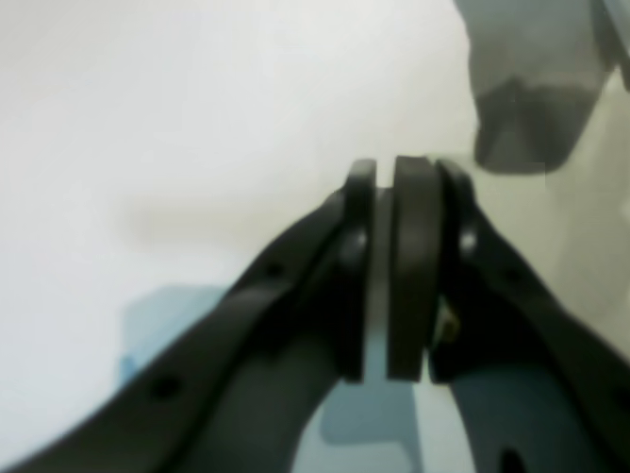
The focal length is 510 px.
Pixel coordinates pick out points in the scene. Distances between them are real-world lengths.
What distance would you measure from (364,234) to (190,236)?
0.052m

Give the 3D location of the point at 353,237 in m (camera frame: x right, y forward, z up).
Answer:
(0.007, 0.094, 0.000)

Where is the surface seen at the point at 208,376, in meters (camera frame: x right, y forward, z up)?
(-0.013, 0.068, -0.018)

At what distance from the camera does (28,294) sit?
13.1cm

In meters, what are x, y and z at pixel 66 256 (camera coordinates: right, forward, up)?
(-0.056, 0.130, -0.005)

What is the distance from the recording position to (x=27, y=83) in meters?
0.125

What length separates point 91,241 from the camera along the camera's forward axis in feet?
0.425

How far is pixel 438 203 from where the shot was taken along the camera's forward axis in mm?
96

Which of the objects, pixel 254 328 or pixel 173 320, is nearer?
pixel 254 328

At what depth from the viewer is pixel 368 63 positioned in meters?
0.126

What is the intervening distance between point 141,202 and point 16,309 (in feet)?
0.123

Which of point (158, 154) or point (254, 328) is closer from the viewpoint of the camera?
point (254, 328)

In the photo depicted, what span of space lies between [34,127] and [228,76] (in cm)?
4.4

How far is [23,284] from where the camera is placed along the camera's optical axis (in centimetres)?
13.1

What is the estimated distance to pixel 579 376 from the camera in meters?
0.061

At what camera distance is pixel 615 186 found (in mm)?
133

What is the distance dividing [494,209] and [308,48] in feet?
0.205

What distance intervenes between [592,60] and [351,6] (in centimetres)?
6.6

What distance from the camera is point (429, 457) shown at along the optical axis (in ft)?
0.467

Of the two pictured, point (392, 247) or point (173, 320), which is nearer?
point (392, 247)
